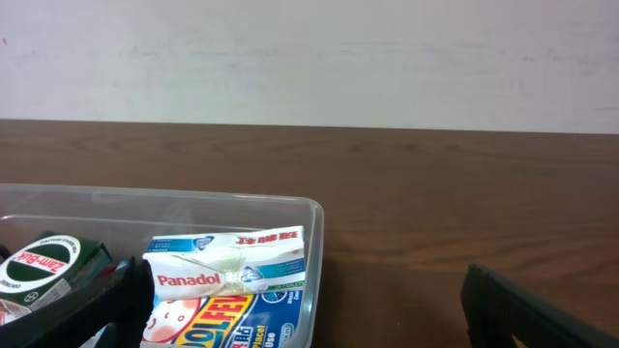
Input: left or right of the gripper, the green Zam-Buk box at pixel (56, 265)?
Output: Measured against the claw, the green Zam-Buk box lies left.
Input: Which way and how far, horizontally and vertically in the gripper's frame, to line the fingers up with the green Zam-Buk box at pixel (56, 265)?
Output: To line the gripper up with the green Zam-Buk box at pixel (56, 265) in its own frame, it should move 189 millimetres to the left and 90 millimetres down.
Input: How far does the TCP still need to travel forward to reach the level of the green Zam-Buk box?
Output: Moving straight along its axis, the tool tip reaches the level of the green Zam-Buk box after 111 millimetres.
